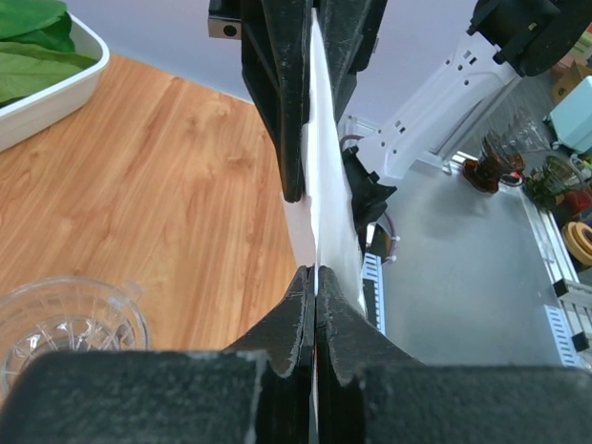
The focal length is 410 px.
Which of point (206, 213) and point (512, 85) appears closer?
point (206, 213)

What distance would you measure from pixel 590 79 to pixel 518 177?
9.593ft

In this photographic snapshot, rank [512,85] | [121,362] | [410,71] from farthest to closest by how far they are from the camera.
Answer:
[410,71]
[512,85]
[121,362]

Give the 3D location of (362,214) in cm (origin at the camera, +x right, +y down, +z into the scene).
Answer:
(9.0, -1.0, 55.5)

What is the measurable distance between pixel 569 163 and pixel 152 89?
3.096 feet

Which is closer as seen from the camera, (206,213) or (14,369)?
(14,369)

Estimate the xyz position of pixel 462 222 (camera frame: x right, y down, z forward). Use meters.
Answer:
(0.320, 0.000, 0.776)

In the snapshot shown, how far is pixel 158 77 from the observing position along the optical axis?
0.72m

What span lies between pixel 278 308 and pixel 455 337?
580 mm

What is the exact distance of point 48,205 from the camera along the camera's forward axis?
510mm

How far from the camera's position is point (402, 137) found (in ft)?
1.62

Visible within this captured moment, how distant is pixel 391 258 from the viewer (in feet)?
2.12

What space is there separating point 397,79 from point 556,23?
1.343ft

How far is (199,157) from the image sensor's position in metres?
0.64

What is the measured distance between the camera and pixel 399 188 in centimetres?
77.0

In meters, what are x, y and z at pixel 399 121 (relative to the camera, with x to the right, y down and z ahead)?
(0.127, -0.122, 0.499)

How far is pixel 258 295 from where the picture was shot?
1.761 ft

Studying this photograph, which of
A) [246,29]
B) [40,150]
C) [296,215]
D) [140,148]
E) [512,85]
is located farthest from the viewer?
[512,85]

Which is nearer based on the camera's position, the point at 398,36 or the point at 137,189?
the point at 137,189

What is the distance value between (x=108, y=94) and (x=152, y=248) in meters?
0.29

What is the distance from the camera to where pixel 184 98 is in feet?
2.33

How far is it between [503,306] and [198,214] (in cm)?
52.1

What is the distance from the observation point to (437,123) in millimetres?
476
